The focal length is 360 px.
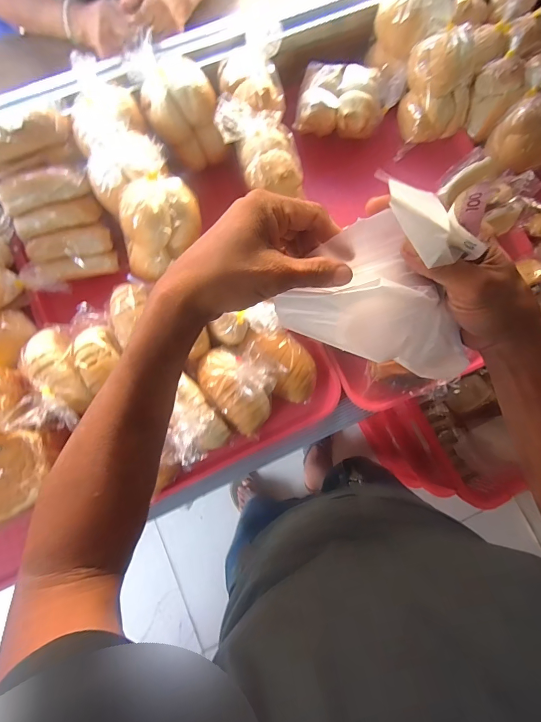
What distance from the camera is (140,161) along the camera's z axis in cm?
52.3

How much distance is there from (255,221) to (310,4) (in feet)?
2.265

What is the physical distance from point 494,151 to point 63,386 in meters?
0.818

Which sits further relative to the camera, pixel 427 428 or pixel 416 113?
pixel 427 428

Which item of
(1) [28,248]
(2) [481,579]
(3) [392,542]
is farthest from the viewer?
(1) [28,248]

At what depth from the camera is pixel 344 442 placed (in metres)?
1.299

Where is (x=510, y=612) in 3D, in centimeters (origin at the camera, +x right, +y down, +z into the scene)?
(13.3, 13.9, 20.0)

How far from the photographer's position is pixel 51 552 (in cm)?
23.6

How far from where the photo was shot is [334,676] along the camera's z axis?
7.13 inches

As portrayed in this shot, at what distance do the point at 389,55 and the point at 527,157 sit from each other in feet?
0.990

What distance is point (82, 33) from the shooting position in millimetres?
629

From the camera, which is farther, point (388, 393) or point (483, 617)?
point (388, 393)

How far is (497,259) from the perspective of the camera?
0.834 ft

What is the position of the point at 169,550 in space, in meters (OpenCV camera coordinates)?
(-0.344, 0.645, 1.232)

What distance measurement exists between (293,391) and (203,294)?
339 mm

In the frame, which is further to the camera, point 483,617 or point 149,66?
point 149,66

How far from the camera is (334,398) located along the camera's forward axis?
59.4 cm

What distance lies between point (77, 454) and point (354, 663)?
206mm

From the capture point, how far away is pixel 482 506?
2.469 feet

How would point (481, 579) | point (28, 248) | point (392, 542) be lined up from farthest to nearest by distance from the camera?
1. point (28, 248)
2. point (392, 542)
3. point (481, 579)

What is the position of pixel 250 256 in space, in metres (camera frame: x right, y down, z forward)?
(-0.013, -0.070, 0.241)

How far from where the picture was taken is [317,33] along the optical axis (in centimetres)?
68.9

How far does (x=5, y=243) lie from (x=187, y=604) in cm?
118.9
